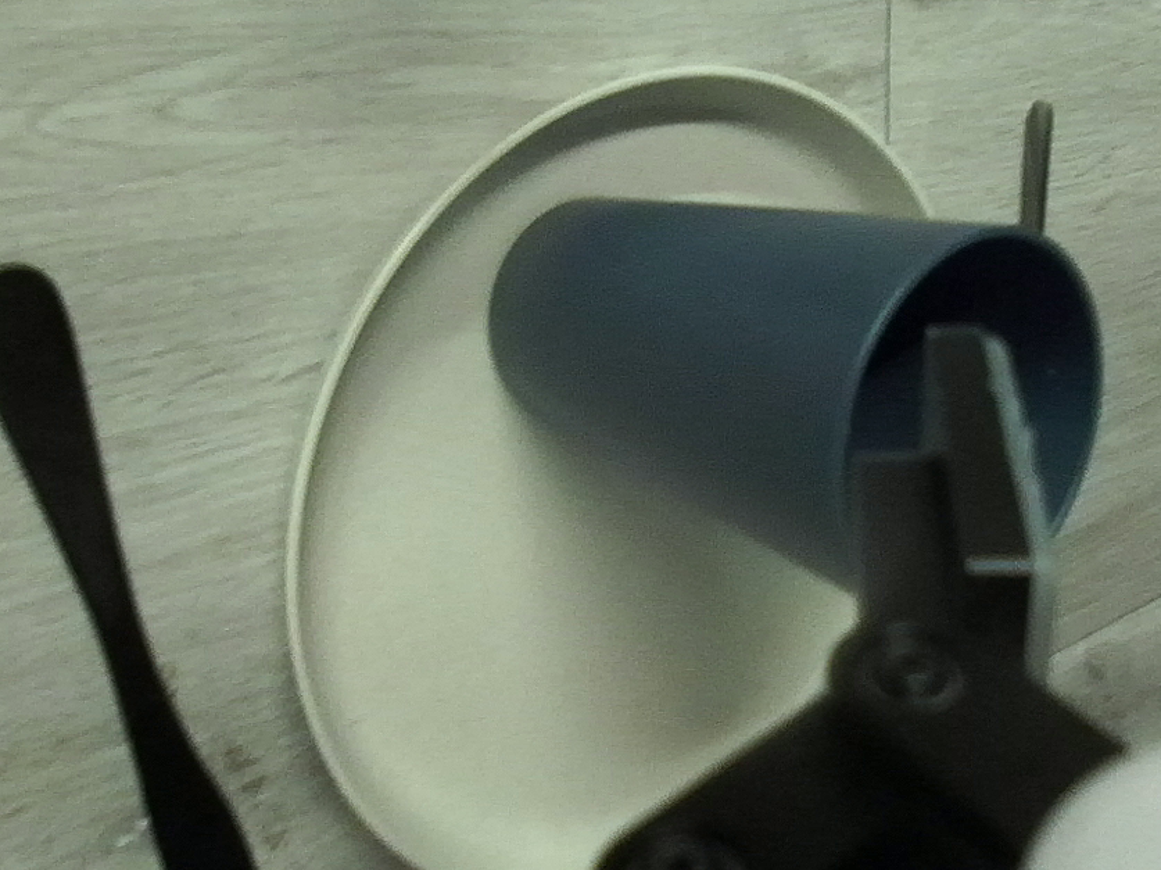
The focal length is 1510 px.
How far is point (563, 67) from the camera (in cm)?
40.9
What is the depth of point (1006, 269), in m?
0.343
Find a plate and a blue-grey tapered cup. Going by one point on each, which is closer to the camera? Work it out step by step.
Plate: pixel (555, 636), depth ≈ 44.5 cm
Blue-grey tapered cup: pixel (702, 323), depth ≈ 33.6 cm
Compare the depths: 33.6 < 44.5
Closer to the camera: blue-grey tapered cup
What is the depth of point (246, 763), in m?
0.388
